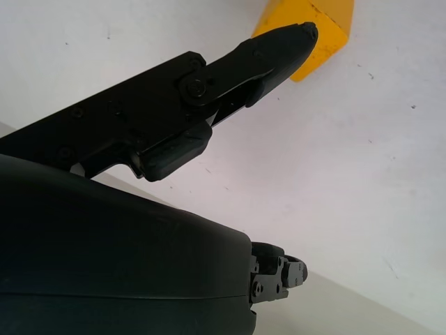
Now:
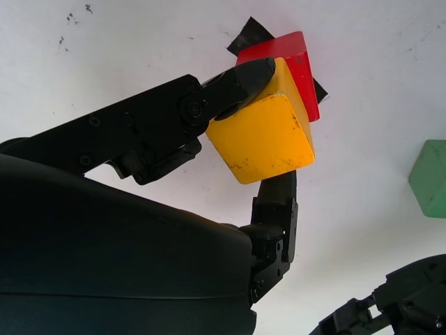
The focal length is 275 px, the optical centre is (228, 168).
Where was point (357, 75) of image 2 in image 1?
out of view
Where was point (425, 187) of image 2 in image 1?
out of view
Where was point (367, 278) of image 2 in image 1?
out of view
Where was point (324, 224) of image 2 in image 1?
out of view
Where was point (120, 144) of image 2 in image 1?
on the gripper
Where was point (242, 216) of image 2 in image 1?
[427, 186]
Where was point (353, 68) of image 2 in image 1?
out of view
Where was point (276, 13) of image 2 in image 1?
out of view
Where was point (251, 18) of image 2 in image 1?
out of view
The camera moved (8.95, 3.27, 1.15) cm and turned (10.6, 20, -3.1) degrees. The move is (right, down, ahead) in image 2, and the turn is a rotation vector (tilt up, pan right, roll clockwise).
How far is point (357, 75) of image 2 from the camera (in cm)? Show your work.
Match in image 1: out of view, so can't triangulate
Depth by eye ≈ 21.1 cm
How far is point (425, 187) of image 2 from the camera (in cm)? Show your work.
Match in image 1: out of view, so can't triangulate
Depth by eye ≈ 23.4 cm
